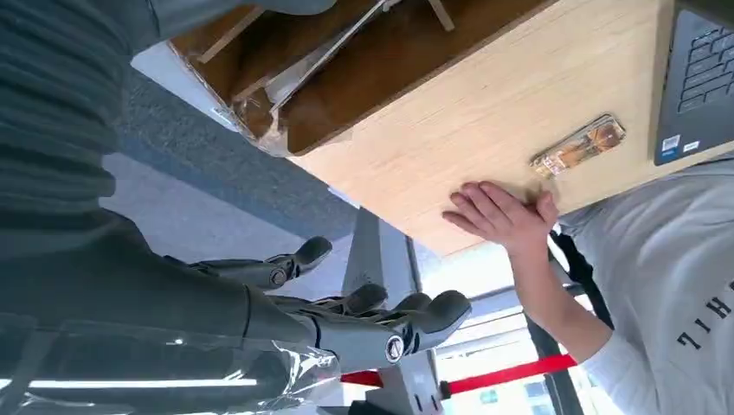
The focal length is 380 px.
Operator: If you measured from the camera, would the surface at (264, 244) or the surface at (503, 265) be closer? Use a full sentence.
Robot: Checking the surface at (264, 244) against the surface at (503, 265), the one with less depth is the surface at (264, 244).
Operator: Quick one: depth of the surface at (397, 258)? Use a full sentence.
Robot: The surface at (397, 258) sits 148 cm from the camera.
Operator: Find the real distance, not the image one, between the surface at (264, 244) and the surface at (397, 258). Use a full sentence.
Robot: distance from the surface at (264, 244) to the surface at (397, 258) is roughly 90 cm
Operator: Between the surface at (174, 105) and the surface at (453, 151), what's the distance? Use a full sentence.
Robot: Between the surface at (174, 105) and the surface at (453, 151), the distance is 112 cm.
